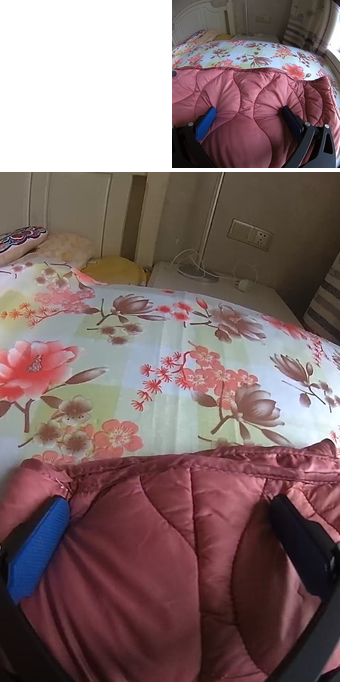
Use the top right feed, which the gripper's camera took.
Tell me how far into the scene the large pink-red quilted jacket located at 246,93 sits, measured from the camera. In mm, please. Leave out the unit. Answer: 112
What's the depth to the white nightstand located at 259,36? In mm, please. Leave out the unit. Answer: 782
If I'm looking through this camera, how far away is the floral sheet located at 248,54? In mm, please. Leave out the unit. Answer: 261
How far does the camera sit from point 271,136? In mm, please. Leave out the unit. Answer: 82
I'd like the distance from the camera to point 288,141. In mm, please. Leave out the unit. Answer: 74
How much distance separates the camera from point 262,112? In mm, please. Leave out the unit. Answer: 101
